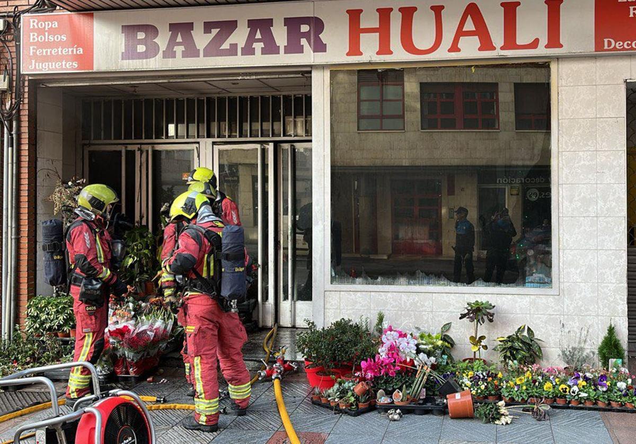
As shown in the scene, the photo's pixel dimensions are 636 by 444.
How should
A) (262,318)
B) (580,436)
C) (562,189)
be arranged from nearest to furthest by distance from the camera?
(580,436) < (562,189) < (262,318)

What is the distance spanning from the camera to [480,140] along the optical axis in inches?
302

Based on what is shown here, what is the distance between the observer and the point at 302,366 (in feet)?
27.3

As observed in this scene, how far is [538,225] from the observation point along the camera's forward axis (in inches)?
296

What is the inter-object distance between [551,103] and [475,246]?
5.94 feet

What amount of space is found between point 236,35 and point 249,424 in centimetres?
450

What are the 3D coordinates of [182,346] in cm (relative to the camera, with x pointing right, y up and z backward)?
(-185, -170, -911)

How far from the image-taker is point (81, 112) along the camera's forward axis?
34.3 ft

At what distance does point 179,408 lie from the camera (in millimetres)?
6988

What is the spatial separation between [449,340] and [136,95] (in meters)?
6.14

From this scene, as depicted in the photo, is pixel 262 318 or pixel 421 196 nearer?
pixel 421 196

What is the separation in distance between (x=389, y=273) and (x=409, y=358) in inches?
49.2

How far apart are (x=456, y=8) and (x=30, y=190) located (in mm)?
5861

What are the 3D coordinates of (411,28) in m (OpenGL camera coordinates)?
(1.07, 2.22, -7.64)

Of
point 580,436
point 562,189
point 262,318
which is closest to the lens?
point 580,436

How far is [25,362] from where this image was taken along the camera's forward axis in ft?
27.1

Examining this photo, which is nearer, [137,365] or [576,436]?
[576,436]

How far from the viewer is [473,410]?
6.46 m

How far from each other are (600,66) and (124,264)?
6679mm

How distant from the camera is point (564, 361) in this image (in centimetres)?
736

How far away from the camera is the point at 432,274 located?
7.77 m

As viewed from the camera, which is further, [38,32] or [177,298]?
[38,32]

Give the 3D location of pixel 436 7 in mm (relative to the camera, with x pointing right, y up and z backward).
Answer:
(1351, 2440, -7586)
